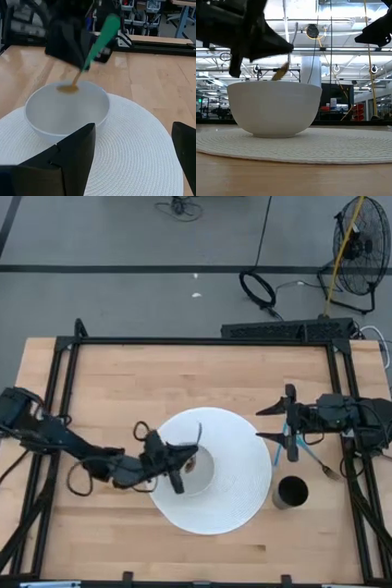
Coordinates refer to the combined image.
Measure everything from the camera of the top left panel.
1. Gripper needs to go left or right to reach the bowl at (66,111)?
left
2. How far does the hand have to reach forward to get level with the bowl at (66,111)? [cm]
23.7 cm
